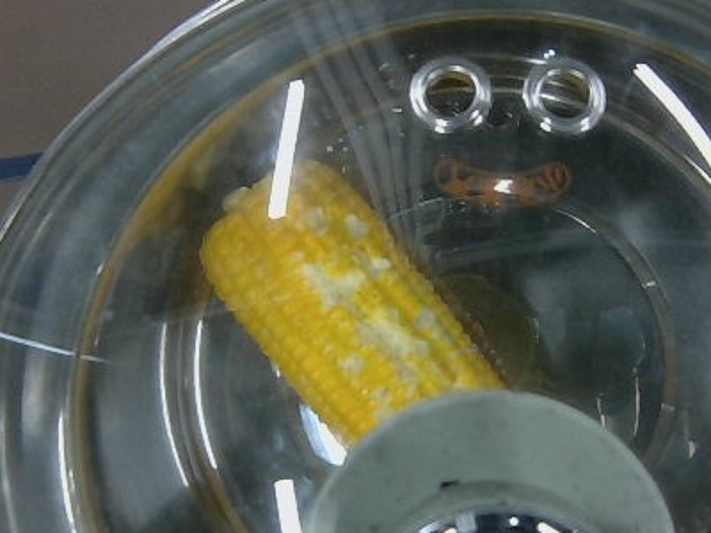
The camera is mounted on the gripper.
What is the depth value of the point at [311, 338]? Measure in mm.
=> 224 millimetres
Could you estimate how far the point at [546, 107] is from the camera? Measure in mm.
=> 214 millimetres
Of the two, the point at [23, 452] and the point at [647, 525], which is closest to the camera?
=> The point at [647, 525]
Can you tell how far the point at [621, 343] is from the camera? Measure in mm.
=> 247 millimetres
